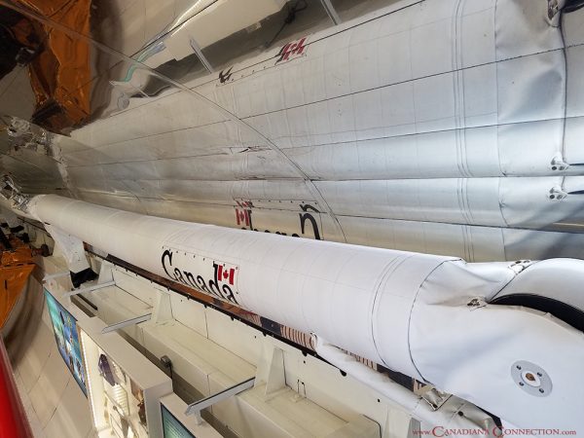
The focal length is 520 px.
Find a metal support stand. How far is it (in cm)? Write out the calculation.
Position in the image: (217, 398)
Opposite edges: (186, 415), (254, 379)
Span in pixels = √((254 − 186)² + (415 − 379)²) = 77 px
True span ≈ 36.9 cm
Distance from the camera = focal length × true span ÷ span in pixels = 520 × 36.9 ÷ 77 = 249.2 cm
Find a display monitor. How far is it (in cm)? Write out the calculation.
Position in the image: (67, 339)
Opposite edges: (46, 289), (86, 396)
Span in pixels = √((86 − 46)² + (396 − 289)²) = 114 px
True span ≈ 87.5 cm
Distance from the camera = focal length × true span ÷ span in pixels = 520 × 87.5 ÷ 114 = 399.1 cm
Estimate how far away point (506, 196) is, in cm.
164.8
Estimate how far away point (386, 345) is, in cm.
158.8
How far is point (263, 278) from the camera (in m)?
1.919
